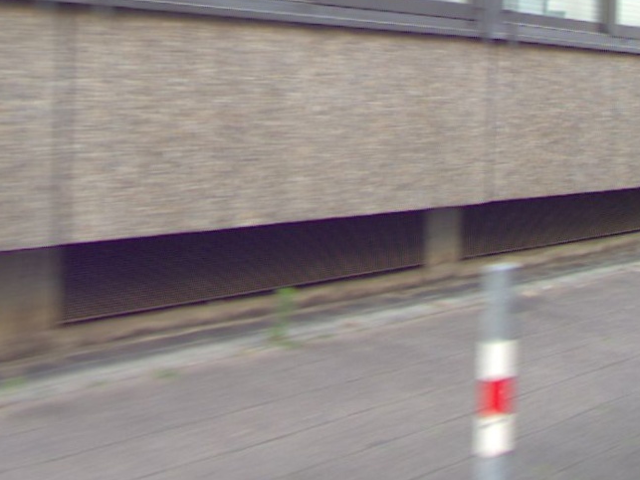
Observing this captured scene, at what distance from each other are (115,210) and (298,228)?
5.67 ft

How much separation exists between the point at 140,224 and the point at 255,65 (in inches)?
42.3

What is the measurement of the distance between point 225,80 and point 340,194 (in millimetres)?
1097

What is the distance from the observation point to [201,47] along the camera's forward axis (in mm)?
4975

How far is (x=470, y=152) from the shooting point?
6.76 metres

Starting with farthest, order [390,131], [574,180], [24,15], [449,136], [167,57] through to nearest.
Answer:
[574,180] > [449,136] > [390,131] > [167,57] > [24,15]

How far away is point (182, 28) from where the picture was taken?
4.87 meters

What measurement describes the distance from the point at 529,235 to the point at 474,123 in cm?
159

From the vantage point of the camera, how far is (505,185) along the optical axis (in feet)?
23.3

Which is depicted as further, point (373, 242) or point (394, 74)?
point (373, 242)

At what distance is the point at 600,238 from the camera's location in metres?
8.89

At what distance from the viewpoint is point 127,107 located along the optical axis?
15.3 ft

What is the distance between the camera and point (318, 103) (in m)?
5.64

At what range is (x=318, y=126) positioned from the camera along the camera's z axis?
5644 millimetres

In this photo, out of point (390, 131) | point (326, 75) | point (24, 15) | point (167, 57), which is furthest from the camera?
point (390, 131)

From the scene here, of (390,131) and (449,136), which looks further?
(449,136)

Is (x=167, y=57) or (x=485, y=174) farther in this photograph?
(x=485, y=174)

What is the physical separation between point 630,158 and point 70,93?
209 inches

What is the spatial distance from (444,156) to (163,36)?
2.42 m

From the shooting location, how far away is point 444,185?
6.59 metres

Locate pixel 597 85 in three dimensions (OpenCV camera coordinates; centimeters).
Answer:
(216, -118, 791)

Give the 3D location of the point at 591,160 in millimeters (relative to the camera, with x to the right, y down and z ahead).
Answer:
(2084, -605, 7896)

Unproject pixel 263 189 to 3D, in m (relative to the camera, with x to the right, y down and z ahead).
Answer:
(-0.32, -0.27, 5.41)
